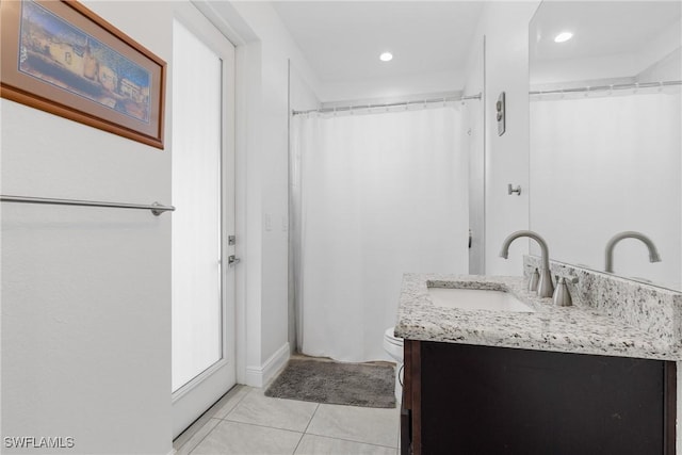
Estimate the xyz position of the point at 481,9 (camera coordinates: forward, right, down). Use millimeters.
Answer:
(2219, 970, -1512)

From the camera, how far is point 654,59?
76cm

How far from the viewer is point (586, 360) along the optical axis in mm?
668

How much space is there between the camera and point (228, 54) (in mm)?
1913

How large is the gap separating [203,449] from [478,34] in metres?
3.07

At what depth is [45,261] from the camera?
2.81ft

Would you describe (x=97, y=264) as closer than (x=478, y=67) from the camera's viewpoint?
Yes

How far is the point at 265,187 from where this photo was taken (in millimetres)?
2045

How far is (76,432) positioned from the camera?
940mm

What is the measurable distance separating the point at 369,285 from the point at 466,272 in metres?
0.70

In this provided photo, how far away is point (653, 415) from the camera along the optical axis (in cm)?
65

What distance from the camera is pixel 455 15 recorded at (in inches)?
89.6

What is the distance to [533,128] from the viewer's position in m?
1.32

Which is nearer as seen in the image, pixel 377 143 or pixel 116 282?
pixel 116 282

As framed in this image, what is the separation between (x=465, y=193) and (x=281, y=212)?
1.32m

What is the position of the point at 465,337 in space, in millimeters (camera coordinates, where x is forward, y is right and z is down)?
(706, 273, 242)

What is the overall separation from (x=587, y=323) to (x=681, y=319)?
0.17 m

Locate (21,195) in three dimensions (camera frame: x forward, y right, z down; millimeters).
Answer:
(796, -793, -79)

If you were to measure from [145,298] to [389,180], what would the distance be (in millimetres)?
1725

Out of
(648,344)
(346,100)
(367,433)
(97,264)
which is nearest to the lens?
(648,344)

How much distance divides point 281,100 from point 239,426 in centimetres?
206

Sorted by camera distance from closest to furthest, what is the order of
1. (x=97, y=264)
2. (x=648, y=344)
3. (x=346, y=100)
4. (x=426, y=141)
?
(x=648, y=344) → (x=97, y=264) → (x=426, y=141) → (x=346, y=100)
